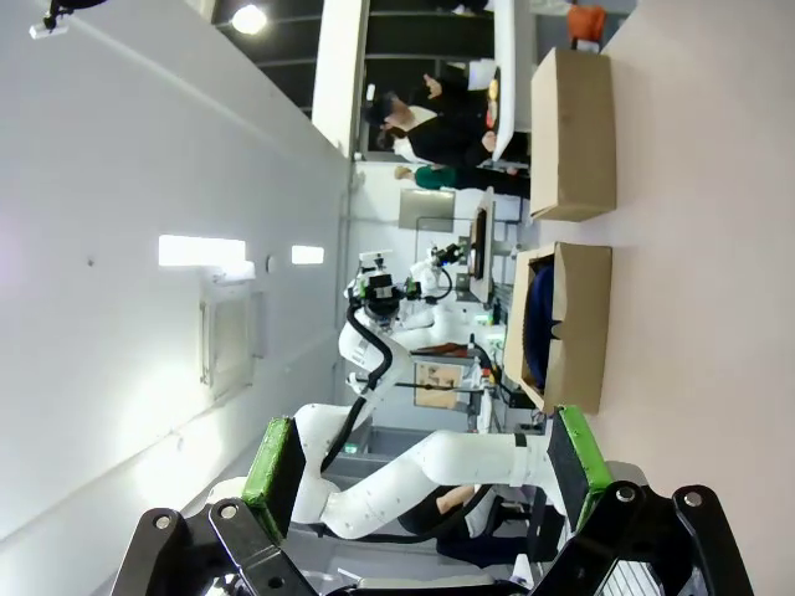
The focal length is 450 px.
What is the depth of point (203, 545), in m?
0.091
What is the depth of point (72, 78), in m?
1.318
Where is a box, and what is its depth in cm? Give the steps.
Location: (584, 267)
Opposite edges: (549, 413), (565, 243)
Apparent size = √((565 − 549)² + (413 − 243)²) = 171 px
Real size ≈ 23.7 cm
Depth = focal length × real size ÷ apparent size = 450 × 23.7 ÷ 171 = 62.4 cm
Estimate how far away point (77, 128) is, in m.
1.415
